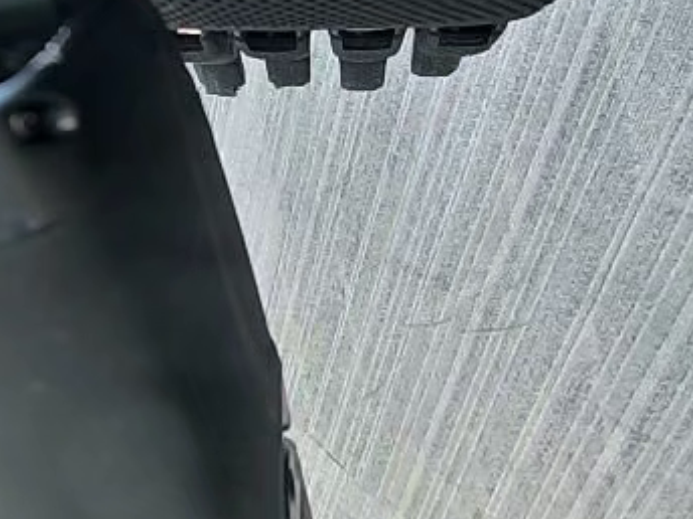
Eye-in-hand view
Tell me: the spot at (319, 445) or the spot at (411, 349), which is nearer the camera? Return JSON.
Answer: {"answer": "spot at (411, 349)"}
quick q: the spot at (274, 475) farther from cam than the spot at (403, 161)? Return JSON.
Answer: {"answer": false}
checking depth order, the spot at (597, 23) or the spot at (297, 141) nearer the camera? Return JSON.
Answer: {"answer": "spot at (597, 23)"}
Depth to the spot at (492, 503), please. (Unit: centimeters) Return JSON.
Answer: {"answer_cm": 80.2}
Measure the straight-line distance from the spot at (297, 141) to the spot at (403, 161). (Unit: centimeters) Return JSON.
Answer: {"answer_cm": 20.6}
